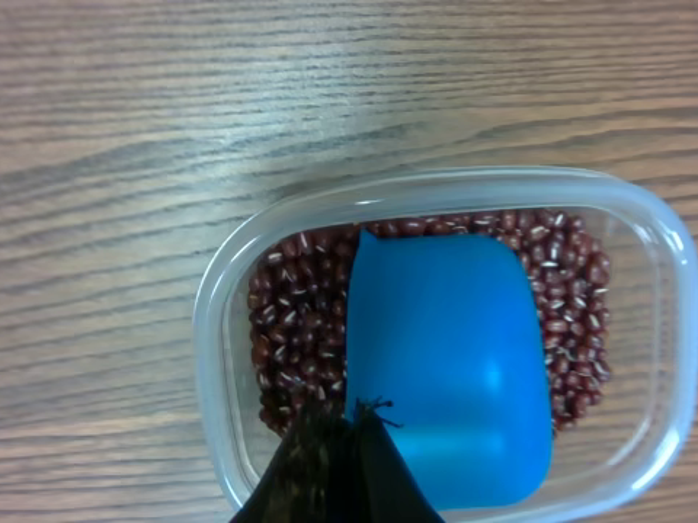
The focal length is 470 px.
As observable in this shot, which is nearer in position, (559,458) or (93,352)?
(93,352)

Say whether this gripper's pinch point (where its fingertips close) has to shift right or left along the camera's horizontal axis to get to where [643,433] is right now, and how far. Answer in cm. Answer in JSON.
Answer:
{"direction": "right", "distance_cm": 10.2}

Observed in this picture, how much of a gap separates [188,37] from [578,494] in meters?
0.224

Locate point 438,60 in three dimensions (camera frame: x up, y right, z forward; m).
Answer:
(0.085, 0.038, 0.198)

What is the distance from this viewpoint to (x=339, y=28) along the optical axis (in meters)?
0.192

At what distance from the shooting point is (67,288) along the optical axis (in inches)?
7.79

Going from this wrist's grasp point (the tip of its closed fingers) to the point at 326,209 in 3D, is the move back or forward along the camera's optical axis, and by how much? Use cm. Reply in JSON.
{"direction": "forward", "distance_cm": 5.4}

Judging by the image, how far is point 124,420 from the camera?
0.690ft

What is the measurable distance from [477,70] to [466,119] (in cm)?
2.1

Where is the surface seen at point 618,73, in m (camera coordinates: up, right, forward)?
(0.084, 0.120, 0.207)

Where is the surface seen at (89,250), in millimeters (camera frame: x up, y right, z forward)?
(5, -108, 196)

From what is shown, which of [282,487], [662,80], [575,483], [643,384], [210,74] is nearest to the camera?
[282,487]

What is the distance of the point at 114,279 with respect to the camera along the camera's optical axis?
0.199 meters

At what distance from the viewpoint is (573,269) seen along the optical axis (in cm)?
17.4

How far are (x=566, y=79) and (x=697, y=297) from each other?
10.9 cm

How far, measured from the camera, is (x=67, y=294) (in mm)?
198

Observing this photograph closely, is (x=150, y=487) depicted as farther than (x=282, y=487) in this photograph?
Yes

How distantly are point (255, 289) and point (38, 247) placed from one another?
101 millimetres

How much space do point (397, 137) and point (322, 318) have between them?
0.285ft

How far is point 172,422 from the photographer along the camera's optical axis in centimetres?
21.3

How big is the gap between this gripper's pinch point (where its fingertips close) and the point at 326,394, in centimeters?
7.7

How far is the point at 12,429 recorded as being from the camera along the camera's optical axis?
0.206m

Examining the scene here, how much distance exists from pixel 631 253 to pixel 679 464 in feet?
0.401

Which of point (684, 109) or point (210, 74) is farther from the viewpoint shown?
point (684, 109)

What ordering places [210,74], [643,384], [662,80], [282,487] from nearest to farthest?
[282,487] → [210,74] → [662,80] → [643,384]

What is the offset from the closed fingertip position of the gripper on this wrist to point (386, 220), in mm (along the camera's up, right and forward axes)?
(48, 13, 65)

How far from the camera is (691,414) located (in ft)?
0.505
